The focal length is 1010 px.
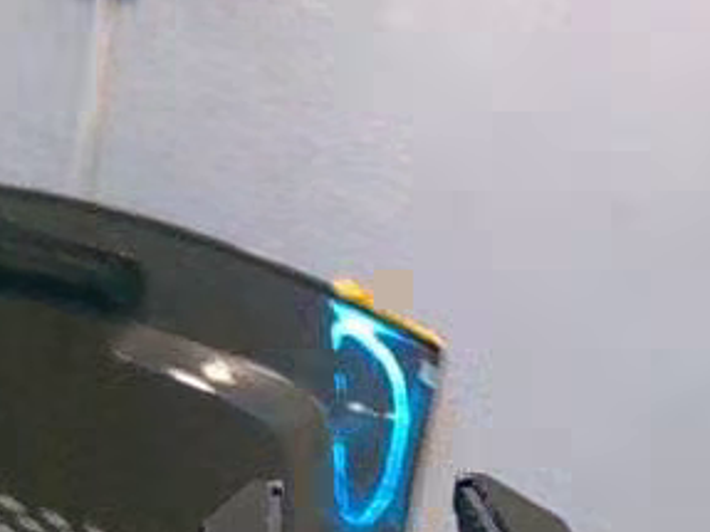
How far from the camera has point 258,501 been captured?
9.7 centimetres

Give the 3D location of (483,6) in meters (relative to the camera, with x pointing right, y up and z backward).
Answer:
(0.069, 0.141, -0.579)

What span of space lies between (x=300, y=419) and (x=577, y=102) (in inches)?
10.07

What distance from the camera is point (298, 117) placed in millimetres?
567

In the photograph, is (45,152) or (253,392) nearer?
(253,392)

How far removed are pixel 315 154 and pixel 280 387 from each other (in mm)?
185

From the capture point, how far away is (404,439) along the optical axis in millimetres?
427

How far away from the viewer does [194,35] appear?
0.583m

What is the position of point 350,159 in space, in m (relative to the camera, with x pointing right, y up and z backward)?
(-0.004, 0.057, -0.560)

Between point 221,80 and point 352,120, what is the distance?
0.078 metres

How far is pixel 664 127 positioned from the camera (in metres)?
0.559

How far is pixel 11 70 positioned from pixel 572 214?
1.075ft

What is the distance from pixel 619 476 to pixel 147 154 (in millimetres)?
308

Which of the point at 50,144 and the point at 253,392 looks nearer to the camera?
the point at 253,392

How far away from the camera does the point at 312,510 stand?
15.91 inches

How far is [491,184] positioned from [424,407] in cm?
15.9

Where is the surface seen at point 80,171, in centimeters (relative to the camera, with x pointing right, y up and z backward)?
(-15.6, 5.3, -56.5)

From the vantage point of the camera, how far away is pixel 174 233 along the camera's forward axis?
0.422 metres

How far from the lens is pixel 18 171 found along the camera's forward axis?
1.860 ft

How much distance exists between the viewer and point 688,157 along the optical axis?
1.821 feet
